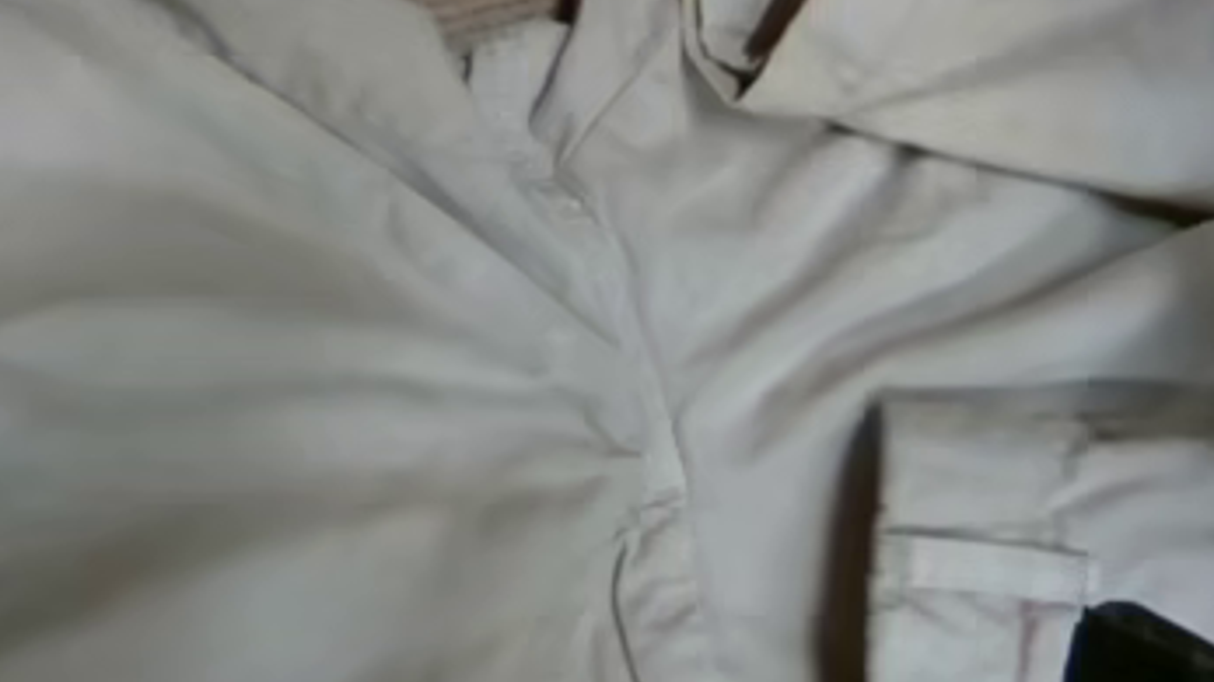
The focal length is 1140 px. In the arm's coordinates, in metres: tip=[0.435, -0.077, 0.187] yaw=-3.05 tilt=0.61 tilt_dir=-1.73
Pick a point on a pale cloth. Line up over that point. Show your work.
Pale cloth: at (446, 414)
Going straight down, the gripper lands at: (394, 477)
Offset right in the image ≈ 0.013 m
Offset up in the image ≈ 0.016 m
Image right, in the arm's axes = (cos(yaw), sin(yaw)) = (cos(-3.05), sin(-3.05)) = (-0.996, -0.091)
Image up, in the arm's axes = (-sin(yaw), cos(yaw)) = (0.091, -0.996)
Move = offset right · image right + offset up · image up = 0.013 · (-0.996, -0.091) + 0.016 · (0.091, -0.996) = (-0.011, -0.017) m
New position = tip + move = (0.435, -0.077) + (-0.011, -0.017) = (0.424, -0.094) m
Distance to move = √((-0.011)² + (-0.017)²) = 0.02025 m
Already lined up (within 0.02 m)? 0.02025 ≥ 0.02, so no
